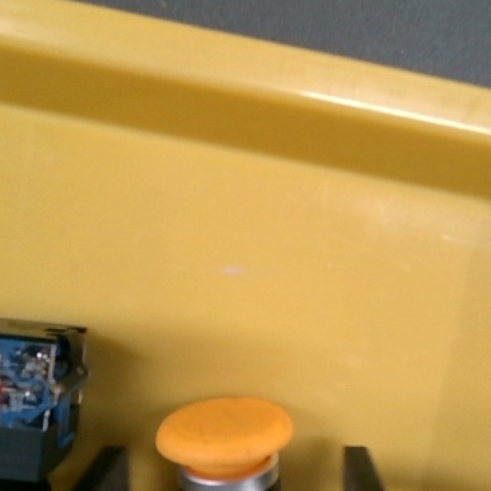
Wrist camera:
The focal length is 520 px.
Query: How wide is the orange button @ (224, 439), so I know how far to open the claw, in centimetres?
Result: approximately 3.7 cm
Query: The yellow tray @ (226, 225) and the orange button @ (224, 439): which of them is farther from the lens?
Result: the yellow tray
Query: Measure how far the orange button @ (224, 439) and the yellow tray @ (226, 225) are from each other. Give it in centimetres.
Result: approximately 6.5 cm
